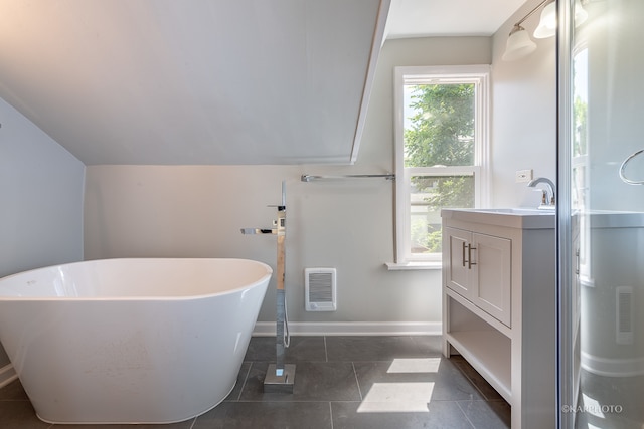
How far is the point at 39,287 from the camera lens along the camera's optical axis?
5.17ft

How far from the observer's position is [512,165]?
6.36 ft

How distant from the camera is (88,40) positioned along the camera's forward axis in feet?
4.12

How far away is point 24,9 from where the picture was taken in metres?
1.15

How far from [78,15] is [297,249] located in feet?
5.41

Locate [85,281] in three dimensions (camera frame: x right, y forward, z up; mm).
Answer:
(-1512, 1845, -430)

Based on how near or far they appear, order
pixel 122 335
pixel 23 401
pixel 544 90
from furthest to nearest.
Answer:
1. pixel 544 90
2. pixel 23 401
3. pixel 122 335

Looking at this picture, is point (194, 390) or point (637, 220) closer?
point (637, 220)

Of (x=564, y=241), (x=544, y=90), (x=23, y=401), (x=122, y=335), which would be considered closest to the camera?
(x=564, y=241)

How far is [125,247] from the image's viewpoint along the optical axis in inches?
84.0

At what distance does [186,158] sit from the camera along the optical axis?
2.03m

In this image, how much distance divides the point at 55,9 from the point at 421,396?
235cm

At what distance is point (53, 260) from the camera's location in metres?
1.89

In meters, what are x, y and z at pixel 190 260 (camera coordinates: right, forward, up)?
(-0.89, 1.96, -0.31)

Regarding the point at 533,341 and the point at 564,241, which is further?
the point at 533,341

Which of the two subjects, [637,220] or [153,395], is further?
[153,395]

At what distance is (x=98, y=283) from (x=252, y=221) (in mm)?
1059

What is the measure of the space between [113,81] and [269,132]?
81 centimetres

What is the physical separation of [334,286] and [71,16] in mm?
1982

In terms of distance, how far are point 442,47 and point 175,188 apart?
220cm

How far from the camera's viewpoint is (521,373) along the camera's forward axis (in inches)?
45.6

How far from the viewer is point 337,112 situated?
64.1 inches

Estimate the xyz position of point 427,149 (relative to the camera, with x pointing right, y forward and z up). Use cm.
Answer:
(79, 217, 49)
